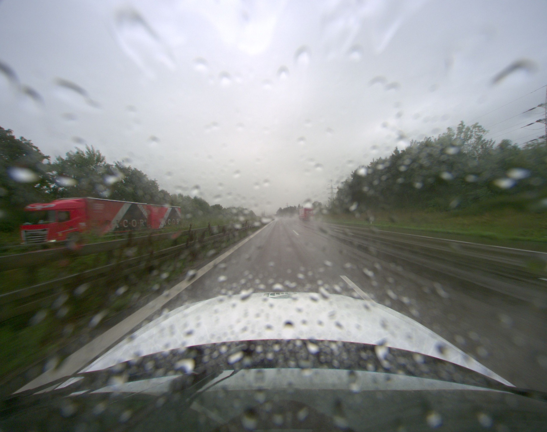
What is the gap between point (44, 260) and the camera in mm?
2980

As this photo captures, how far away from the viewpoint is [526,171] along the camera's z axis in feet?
52.9

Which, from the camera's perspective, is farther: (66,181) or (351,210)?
(351,210)

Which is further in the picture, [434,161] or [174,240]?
[434,161]

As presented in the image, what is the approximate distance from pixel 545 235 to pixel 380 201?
30.1 m

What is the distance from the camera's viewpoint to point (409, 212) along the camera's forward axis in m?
29.6

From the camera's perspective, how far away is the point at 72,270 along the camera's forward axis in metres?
3.82

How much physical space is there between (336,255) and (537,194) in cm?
1987

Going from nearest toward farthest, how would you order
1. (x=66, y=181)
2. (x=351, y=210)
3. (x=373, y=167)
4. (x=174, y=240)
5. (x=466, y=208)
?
1. (x=174, y=240)
2. (x=466, y=208)
3. (x=66, y=181)
4. (x=373, y=167)
5. (x=351, y=210)

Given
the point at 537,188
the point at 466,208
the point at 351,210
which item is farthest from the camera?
the point at 351,210

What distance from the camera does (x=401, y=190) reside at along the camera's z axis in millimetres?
32511

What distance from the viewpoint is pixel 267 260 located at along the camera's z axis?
23.7ft

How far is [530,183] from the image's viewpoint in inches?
634

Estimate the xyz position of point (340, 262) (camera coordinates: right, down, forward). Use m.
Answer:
(2.03, 1.53, 6.62)

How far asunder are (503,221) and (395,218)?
15.5 meters

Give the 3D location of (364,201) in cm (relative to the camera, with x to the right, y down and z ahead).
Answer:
(2030, -312, 4777)

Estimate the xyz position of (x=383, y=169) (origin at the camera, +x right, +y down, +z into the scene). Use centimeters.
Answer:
(1979, -827, 3797)

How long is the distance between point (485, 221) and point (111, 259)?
2461 centimetres

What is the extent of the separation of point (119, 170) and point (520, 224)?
56.6 meters

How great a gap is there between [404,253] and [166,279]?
8.17m

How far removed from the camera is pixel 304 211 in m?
56.4

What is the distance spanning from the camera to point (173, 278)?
5145 mm

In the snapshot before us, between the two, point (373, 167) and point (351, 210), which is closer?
point (373, 167)
